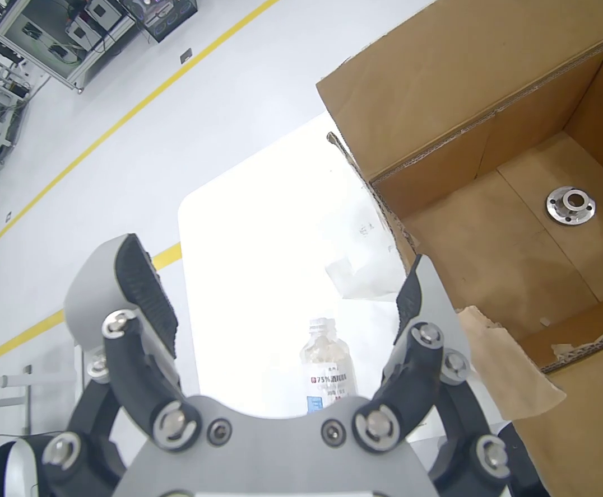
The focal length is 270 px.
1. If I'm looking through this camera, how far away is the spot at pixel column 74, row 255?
6.1 feet
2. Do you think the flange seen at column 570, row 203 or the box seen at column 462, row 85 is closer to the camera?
The box
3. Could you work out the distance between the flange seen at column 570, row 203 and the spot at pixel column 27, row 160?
14.8 feet
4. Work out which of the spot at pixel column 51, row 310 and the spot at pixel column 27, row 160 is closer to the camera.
The spot at pixel column 51, row 310
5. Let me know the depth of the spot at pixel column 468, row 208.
1.4 feet
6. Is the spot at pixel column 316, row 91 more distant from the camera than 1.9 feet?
Yes
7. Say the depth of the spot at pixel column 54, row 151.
8.3 feet
